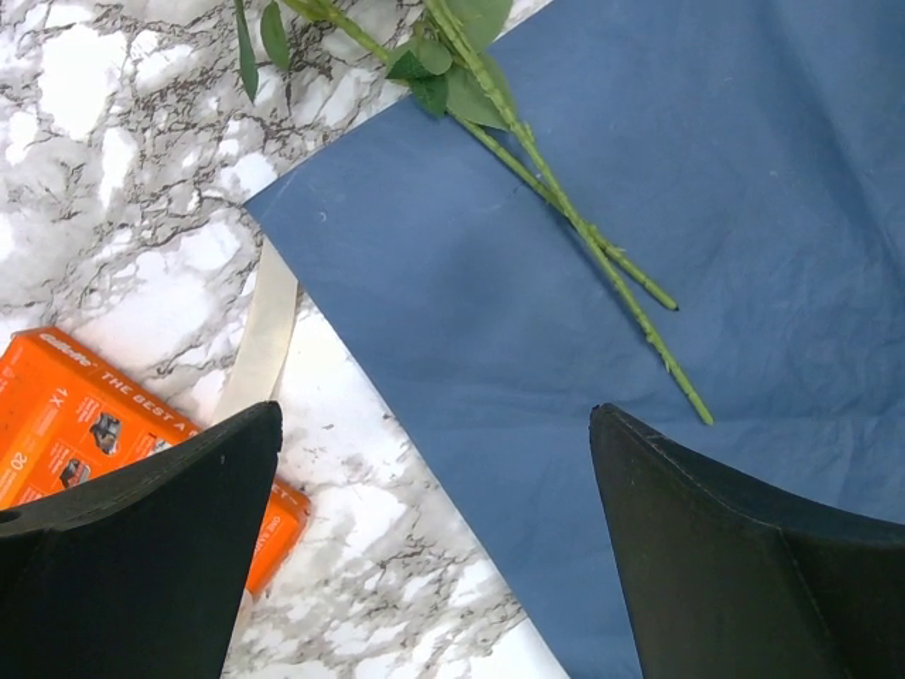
how far from the orange box at (77, 420) are the gripper tips right now
A rough figure will do.
24 centimeters
need to line the fingers up with the blue wrapping paper sheet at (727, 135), which way, left or right?
right
Is the long green leafy stem at a distance of less than 40 centimeters from the tips of the gripper fingers?
yes
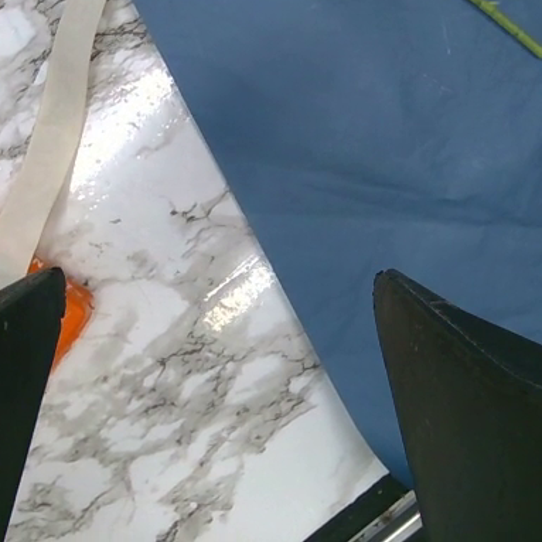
how far from the blue wrapping paper sheet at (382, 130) are the gripper tips right now
A rough figure will do.
20 centimeters
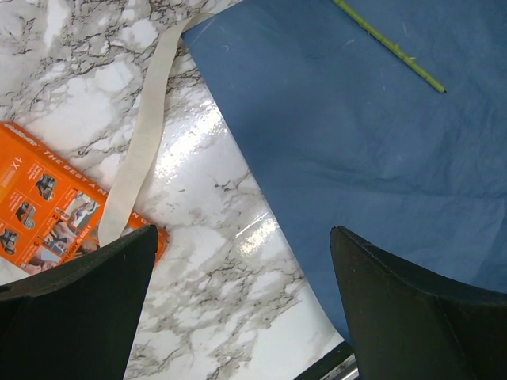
how far from the beige ribbon are the gripper tips right now
A rough figure will do.
18 centimeters
